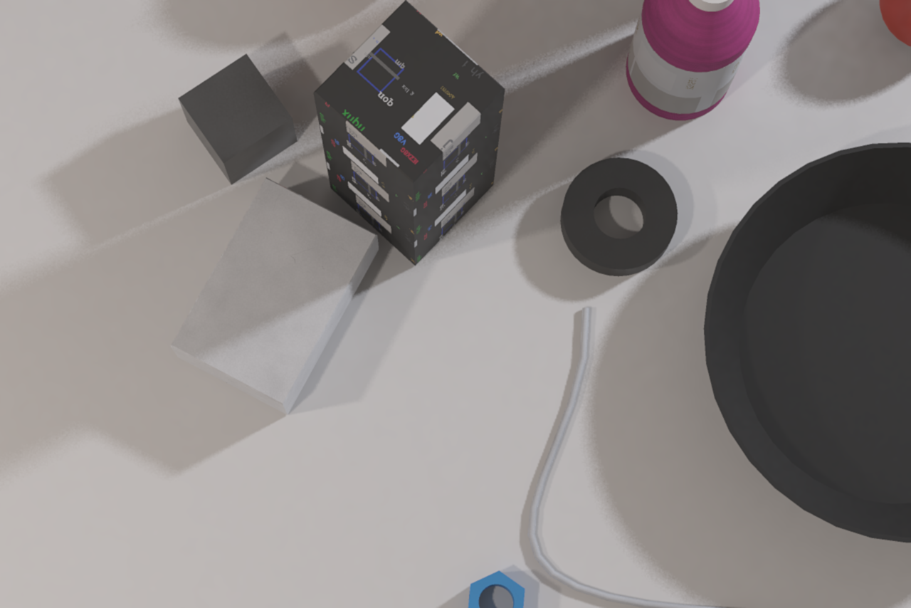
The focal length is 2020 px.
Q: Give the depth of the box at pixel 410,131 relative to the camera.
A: From where the picture was taken, the box at pixel 410,131 is about 1.05 metres away.
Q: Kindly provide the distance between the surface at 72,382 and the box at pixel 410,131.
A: From the surface at 72,382 to the box at pixel 410,131 it is 0.30 metres.
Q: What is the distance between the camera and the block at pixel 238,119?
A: From where the picture was taken, the block at pixel 238,119 is about 1.21 metres away.
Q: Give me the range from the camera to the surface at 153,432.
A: The depth of the surface at 153,432 is 1.22 metres.
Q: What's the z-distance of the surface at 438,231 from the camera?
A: Seen from the camera, the surface at 438,231 lies at a depth of 1.21 metres.
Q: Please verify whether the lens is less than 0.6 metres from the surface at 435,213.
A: No
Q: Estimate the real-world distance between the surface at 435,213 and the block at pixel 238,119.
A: The direct distance between the surface at 435,213 and the block at pixel 238,119 works out to 0.14 metres.
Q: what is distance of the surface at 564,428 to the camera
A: The surface at 564,428 sits 1.22 metres from the camera.
